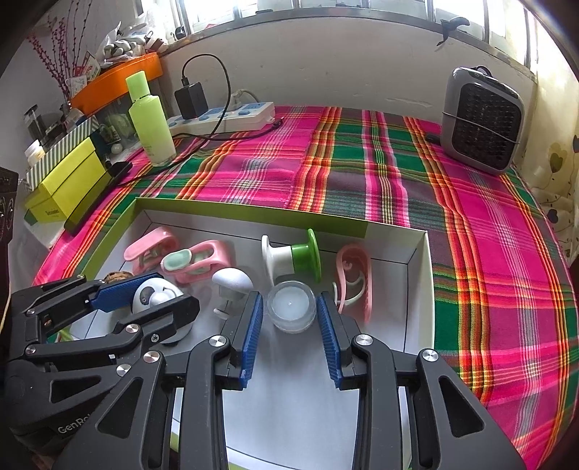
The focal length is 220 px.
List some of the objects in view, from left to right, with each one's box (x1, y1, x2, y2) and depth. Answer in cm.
- white round plastic object: [111, 143, 123, 155], 40.1 cm
- pink plastic clip: [124, 227, 178, 275], 15.1 cm
- green bottle: [126, 71, 176, 166], 22.6 cm
- white round plastic object: [132, 278, 193, 344], 12.4 cm
- pink plastic clip: [161, 240, 232, 285], 14.3 cm
- white power strip: [167, 102, 275, 136], 29.6 cm
- black power adapter: [174, 77, 208, 119], 31.2 cm
- white round plastic object: [212, 268, 254, 301], 12.4 cm
- white round plastic object: [262, 235, 295, 286], 12.5 cm
- white round plastic object: [266, 281, 316, 334], 11.6 cm
- pink plastic clip: [334, 244, 372, 323], 13.1 cm

